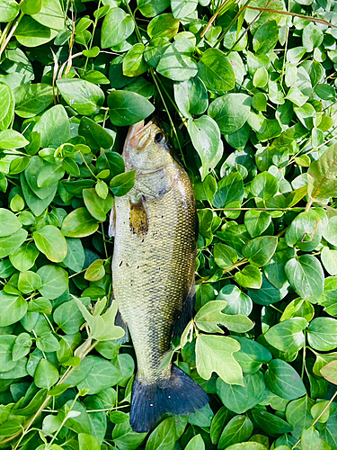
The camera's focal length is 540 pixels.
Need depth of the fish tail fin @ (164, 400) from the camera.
~23.6 in.
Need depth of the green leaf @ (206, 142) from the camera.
~22.9 in.
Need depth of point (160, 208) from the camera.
~22.8 in.
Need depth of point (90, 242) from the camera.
~23.7 in.
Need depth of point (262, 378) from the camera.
~24.7 in.
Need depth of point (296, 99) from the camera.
~25.6 in.
